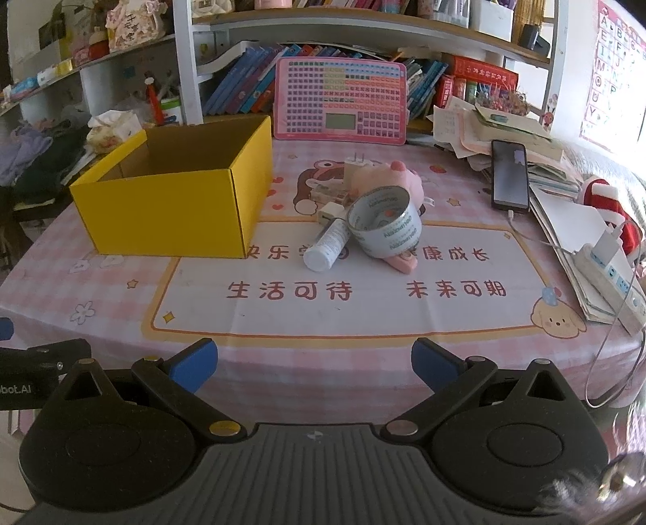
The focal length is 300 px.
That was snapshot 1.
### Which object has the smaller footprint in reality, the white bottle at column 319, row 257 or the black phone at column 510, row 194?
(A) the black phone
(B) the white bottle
B

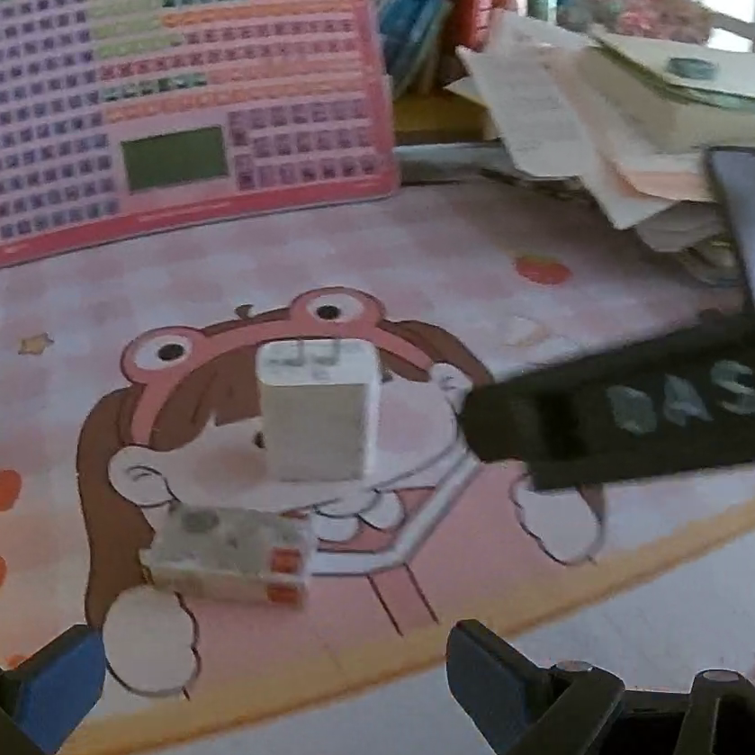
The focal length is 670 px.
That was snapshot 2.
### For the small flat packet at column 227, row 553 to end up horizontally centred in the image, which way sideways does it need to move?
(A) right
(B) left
A

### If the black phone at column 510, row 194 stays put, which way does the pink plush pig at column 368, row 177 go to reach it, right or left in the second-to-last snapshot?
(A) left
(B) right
B

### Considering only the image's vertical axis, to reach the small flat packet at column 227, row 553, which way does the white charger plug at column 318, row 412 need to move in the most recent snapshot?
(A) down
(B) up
A

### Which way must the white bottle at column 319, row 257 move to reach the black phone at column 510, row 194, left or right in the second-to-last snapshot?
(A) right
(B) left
A

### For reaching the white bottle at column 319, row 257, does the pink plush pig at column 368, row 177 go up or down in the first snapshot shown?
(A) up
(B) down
B

